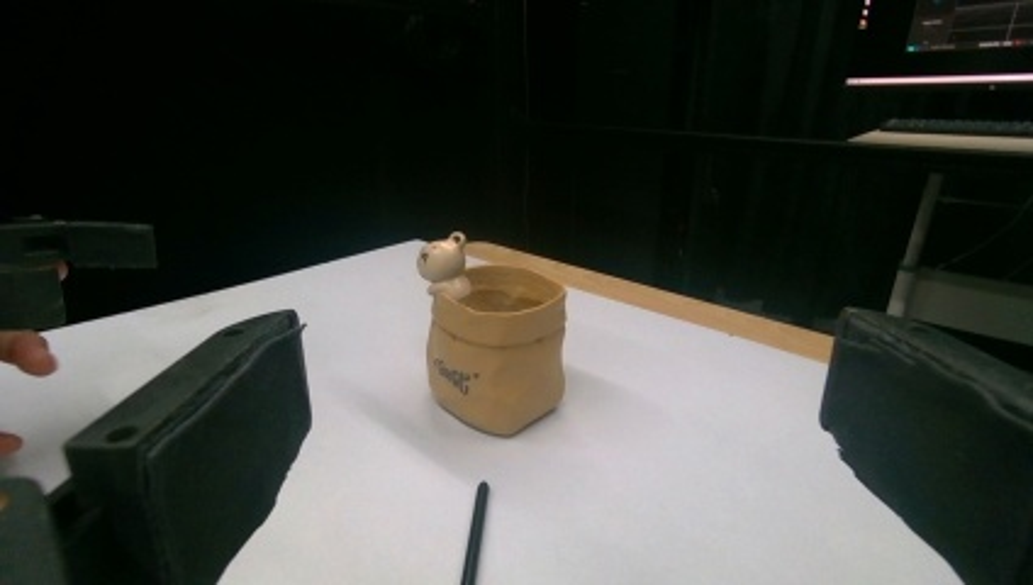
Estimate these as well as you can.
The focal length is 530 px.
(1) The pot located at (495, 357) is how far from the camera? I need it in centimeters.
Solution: roughly 27.8 cm
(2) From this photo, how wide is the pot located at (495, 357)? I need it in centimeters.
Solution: roughly 7.7 cm
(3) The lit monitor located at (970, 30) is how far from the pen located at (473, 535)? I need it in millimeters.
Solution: roughly 1690 mm
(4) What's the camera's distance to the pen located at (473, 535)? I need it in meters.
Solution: roughly 0.229 m
